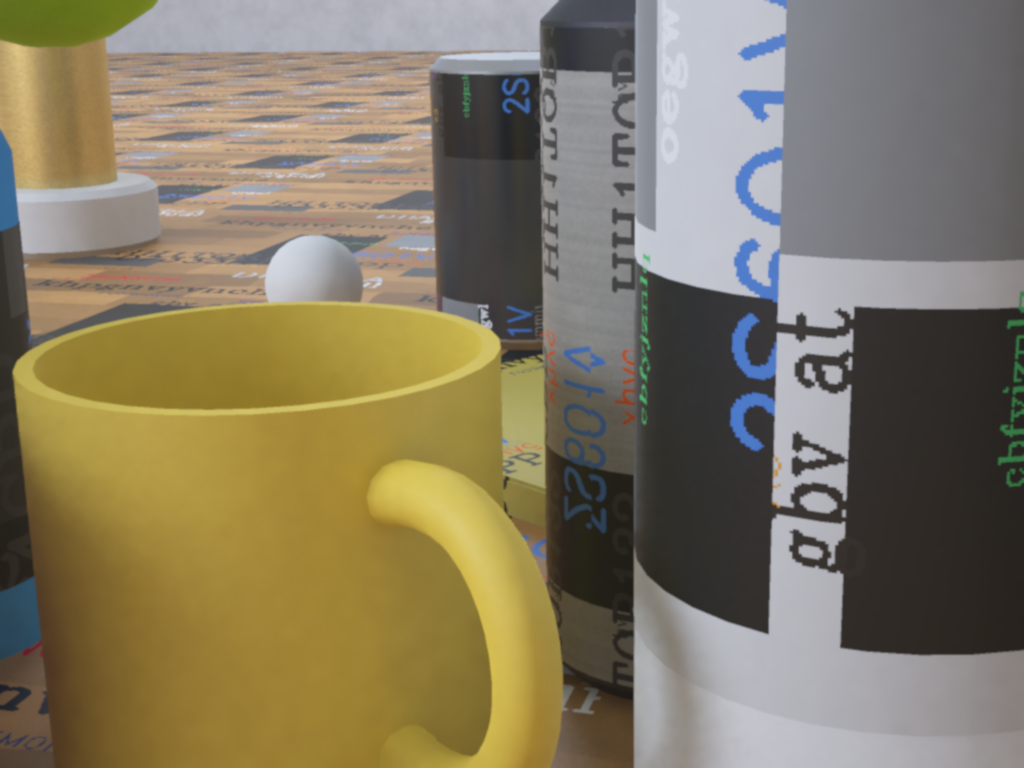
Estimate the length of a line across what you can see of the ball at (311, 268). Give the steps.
True size ≈ 3.7 cm
Edge pixels: (268, 268), (360, 269)
Size in the image = √((360 - 268)² + (269 - 268)²) = 92 px
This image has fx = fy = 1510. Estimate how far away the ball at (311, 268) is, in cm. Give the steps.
Distance from the camera = focal length · true size / size in the image = 1510 · 3.7 / 92 = 60.7 cm
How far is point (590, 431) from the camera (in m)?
0.283
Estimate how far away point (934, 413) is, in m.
0.187
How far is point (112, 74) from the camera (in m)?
2.610
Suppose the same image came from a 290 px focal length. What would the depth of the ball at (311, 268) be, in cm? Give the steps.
Distance from the camera = focal length · true size / size in the image = 290 · 3.7 / 92 = 11.7 cm
